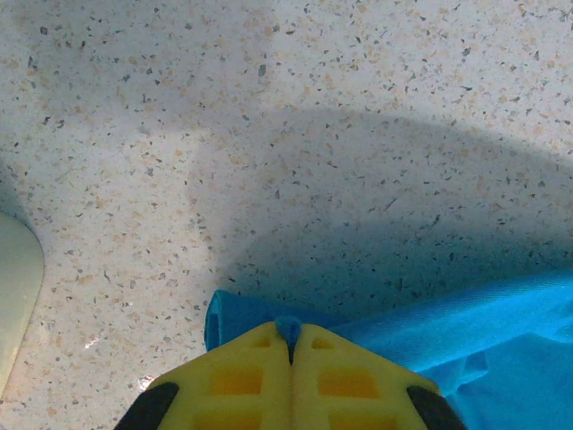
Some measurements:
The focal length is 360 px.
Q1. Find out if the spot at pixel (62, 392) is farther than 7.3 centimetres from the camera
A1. Yes.

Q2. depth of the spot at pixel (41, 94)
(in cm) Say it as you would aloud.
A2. Sixteen centimetres.

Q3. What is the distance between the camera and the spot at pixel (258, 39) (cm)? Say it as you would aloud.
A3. Sixteen centimetres.

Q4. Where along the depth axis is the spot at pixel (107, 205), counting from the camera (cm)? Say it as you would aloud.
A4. Seventeen centimetres.

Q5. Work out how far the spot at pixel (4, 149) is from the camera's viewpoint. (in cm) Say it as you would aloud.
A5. Sixteen centimetres.

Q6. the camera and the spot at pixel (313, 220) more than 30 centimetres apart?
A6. No.

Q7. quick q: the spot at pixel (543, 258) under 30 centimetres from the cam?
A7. Yes.

